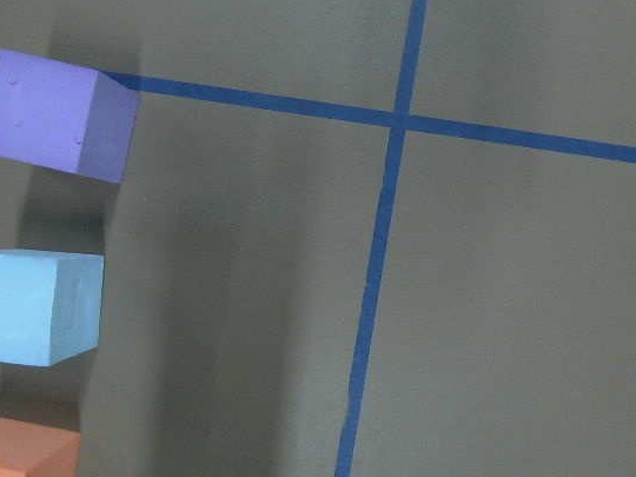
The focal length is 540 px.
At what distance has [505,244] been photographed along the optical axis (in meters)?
0.351

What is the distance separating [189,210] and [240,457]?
16.8cm

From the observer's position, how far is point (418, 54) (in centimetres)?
35.5

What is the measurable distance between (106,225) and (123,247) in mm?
19

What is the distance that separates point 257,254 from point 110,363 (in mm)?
124

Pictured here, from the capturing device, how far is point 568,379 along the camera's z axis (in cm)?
34.9

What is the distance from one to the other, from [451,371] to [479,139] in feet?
0.500

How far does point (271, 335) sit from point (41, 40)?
25.3 centimetres

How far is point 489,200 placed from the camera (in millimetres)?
352

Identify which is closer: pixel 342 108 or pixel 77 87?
pixel 77 87

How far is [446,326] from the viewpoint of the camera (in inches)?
13.92

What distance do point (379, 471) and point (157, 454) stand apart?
0.489 ft

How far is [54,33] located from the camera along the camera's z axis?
14.58 inches

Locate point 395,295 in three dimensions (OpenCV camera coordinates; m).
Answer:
(0.051, 0.037, 0.356)

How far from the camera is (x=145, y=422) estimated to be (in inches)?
14.42

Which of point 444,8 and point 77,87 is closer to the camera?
point 77,87

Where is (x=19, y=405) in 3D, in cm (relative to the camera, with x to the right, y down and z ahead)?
(-20.3, 11.4, 37.2)

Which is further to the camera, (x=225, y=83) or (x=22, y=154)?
(x=225, y=83)

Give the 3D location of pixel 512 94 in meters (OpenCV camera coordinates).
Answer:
(0.127, -0.093, 0.351)

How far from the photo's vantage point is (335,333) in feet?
1.176

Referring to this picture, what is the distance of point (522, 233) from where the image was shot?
13.81 inches
